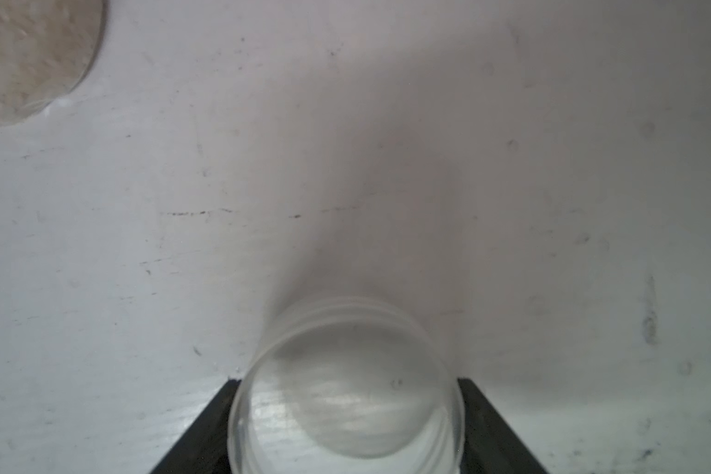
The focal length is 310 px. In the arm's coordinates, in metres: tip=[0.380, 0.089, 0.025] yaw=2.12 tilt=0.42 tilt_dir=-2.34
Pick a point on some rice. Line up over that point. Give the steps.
Rice: at (5, 5)
Spot straight below the gripper: (353, 377)
Error right in the image ≈ -0.092 m
Error up in the image ≈ 0.103 m
Image right, in the arm's axes = (cos(yaw), sin(yaw)) = (cos(2.12), sin(2.12)) = (-0.522, 0.853)
Image up, in the arm's axes = (-sin(yaw), cos(yaw)) = (-0.853, -0.522)
Move = error right × image right + error up × image up = -0.092 × (-0.522, 0.853) + 0.103 × (-0.853, -0.522) = (-0.040, -0.132) m
Target = tip + move = (0.380, 0.089) + (-0.040, -0.132) = (0.340, -0.043) m
Length of the move = √((-0.040)² + (-0.132)²) = 0.138 m
Already lined up (within 0.02 m)? 0.138 ≥ 0.02, so no
